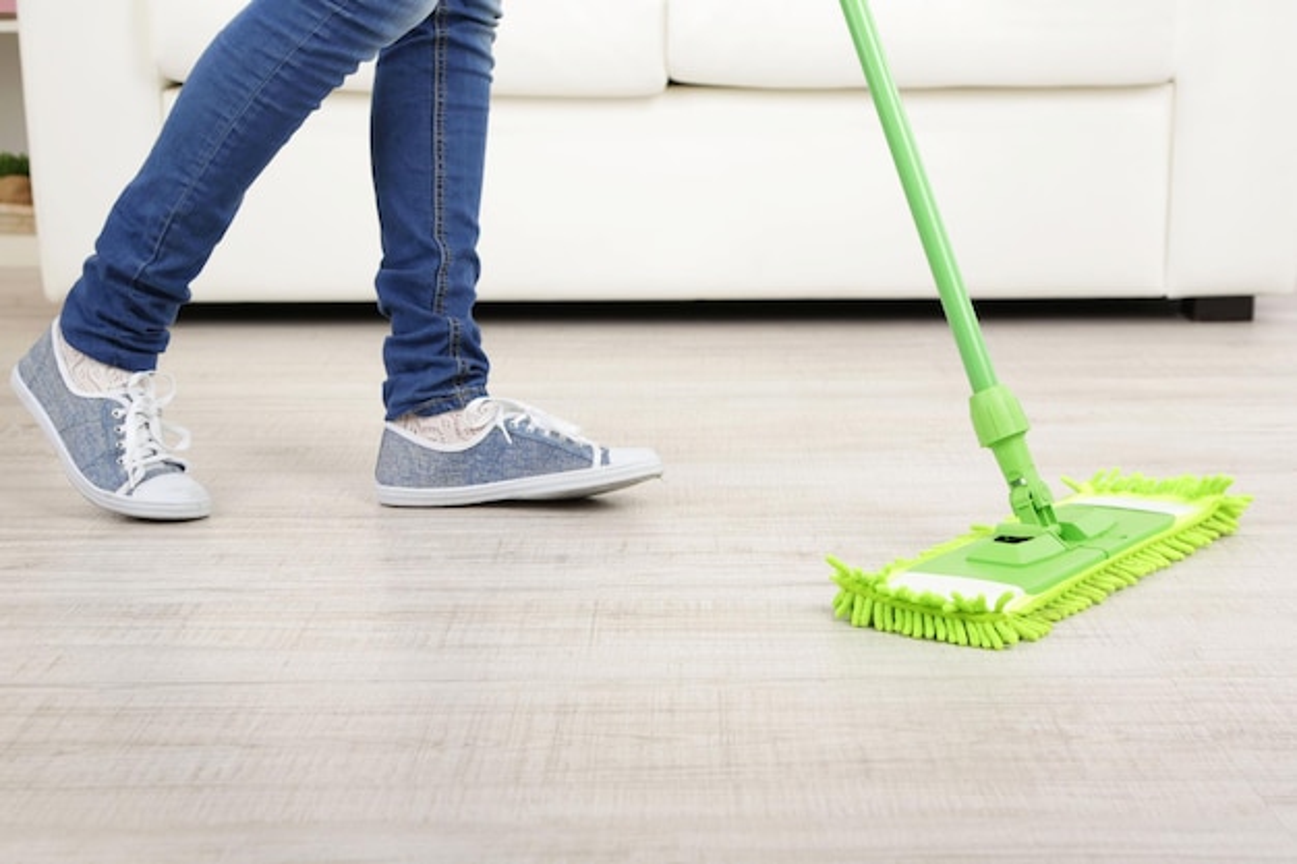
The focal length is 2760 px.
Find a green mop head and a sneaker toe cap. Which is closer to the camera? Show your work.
Green mop head: pixel (1041, 562), depth ≈ 219.5 cm
Sneaker toe cap: pixel (173, 496), depth ≈ 245.3 cm
Comparison: 219.5 < 245.3
Closer: green mop head
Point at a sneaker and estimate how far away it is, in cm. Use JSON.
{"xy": [500, 461], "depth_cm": 250.7}
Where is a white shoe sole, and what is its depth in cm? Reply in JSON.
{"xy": [529, 485], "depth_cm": 249.6}
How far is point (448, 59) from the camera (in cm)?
244.3
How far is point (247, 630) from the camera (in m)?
2.152
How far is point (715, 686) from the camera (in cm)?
203.1
